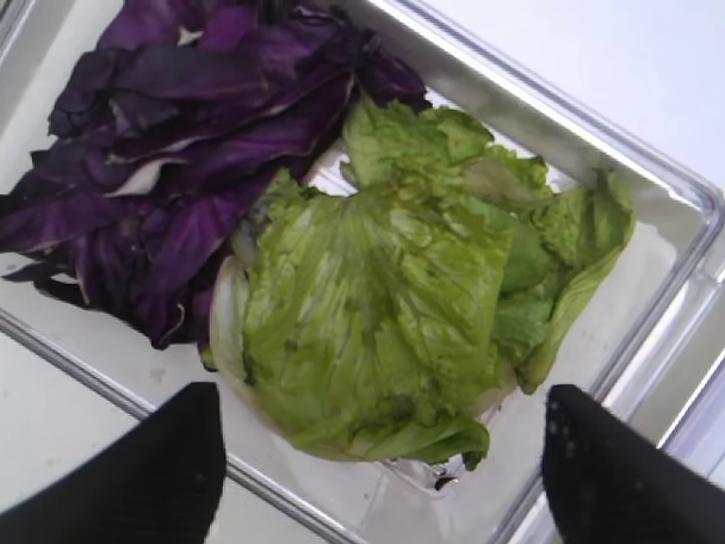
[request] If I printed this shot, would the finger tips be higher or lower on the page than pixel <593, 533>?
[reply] higher
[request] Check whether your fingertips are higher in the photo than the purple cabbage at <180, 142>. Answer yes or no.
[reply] no
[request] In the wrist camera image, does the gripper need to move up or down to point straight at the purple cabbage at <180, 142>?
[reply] up
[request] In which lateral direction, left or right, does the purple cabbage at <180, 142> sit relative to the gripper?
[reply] left
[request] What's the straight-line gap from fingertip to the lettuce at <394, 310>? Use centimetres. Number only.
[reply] 6.3
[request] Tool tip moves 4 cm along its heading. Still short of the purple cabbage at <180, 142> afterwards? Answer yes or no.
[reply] yes
